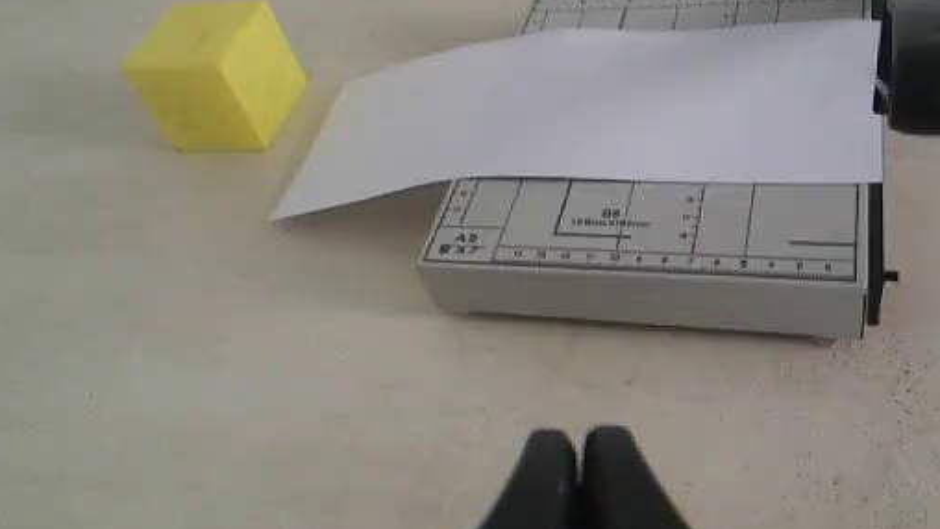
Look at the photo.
Question: How much distance separates the camera from the yellow cube?
Options: 47.7 cm | 33.2 cm
Answer: 47.7 cm

Question: How much distance separates the camera from the grey gridded trimmer board?
Options: 53.2 cm | 35.0 cm | 23.0 cm | 80.8 cm
Answer: 35.0 cm

Question: How much distance separates the camera from the white paper?
Options: 40.2 cm | 22.3 cm | 12.4 cm
Answer: 40.2 cm

Question: How wide is the yellow cube, for grasping purposes?
Options: 12.0 cm | 8.3 cm | 17.4 cm | 25.1 cm
Answer: 8.3 cm

